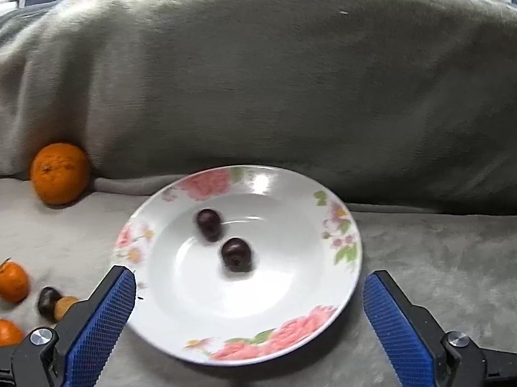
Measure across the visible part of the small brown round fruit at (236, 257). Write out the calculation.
Actual size: about 2.5 cm
Opposite edges: (236, 238), (236, 271)
Apparent size = 271 - 238 = 33 px
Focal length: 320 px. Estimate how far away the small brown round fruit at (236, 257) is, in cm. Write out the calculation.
Distance = focal length * actual size / apparent size = 320 * 2.5 / 33 = 24.2 cm
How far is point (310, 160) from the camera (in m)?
0.271
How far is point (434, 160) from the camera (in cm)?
23.4
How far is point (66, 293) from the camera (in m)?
0.228
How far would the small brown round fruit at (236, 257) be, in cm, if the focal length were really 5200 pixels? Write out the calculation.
Distance = focal length * actual size / apparent size = 5200 * 2.5 / 33 = 393.9 cm
